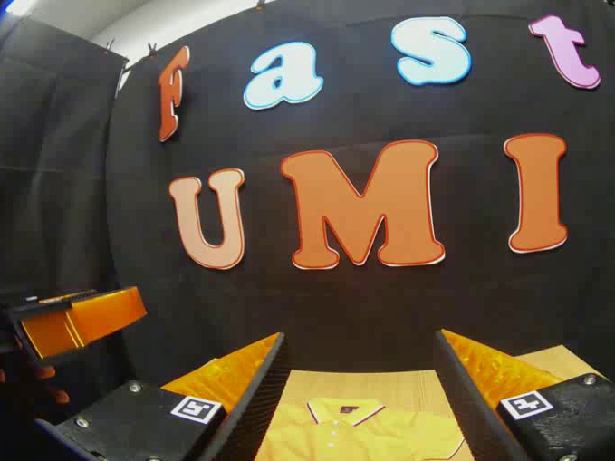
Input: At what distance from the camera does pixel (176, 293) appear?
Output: about 77.3 centimeters
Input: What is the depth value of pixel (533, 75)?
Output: about 44.9 centimeters
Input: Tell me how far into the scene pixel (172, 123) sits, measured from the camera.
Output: about 74.5 centimeters
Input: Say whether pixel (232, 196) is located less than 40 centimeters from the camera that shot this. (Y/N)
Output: N
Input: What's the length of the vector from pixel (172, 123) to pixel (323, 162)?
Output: about 49.5 centimeters
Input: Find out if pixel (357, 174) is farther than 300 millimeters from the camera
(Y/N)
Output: Y
